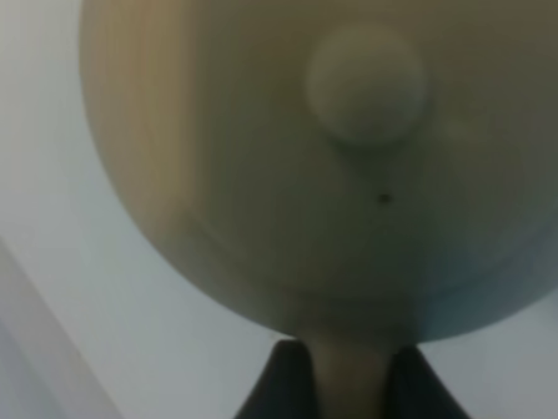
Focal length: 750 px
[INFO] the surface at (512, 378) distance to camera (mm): 255
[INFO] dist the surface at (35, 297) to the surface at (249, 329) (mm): 110
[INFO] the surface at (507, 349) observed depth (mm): 252
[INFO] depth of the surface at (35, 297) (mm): 363
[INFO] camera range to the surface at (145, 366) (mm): 353
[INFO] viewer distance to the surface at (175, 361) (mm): 346
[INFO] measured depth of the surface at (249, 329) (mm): 317
